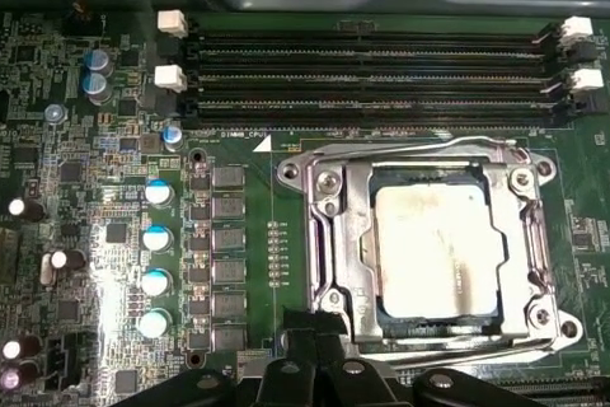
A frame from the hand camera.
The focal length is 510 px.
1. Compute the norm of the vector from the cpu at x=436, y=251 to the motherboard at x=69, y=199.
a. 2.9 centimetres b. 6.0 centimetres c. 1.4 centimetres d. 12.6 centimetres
d
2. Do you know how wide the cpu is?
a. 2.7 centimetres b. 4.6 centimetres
b
